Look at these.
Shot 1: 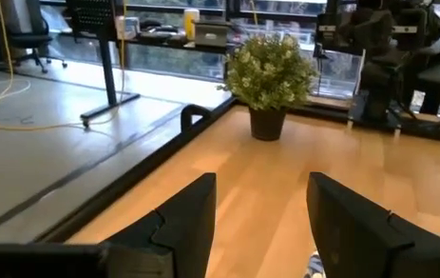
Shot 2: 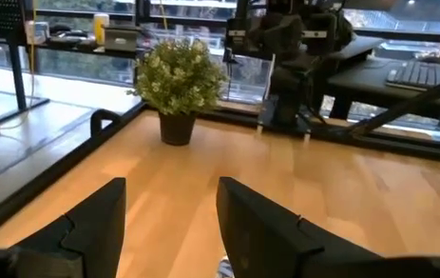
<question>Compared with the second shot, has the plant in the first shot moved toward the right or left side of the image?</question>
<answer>right</answer>
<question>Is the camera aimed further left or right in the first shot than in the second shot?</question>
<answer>left</answer>
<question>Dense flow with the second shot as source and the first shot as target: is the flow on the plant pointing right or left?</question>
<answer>right</answer>
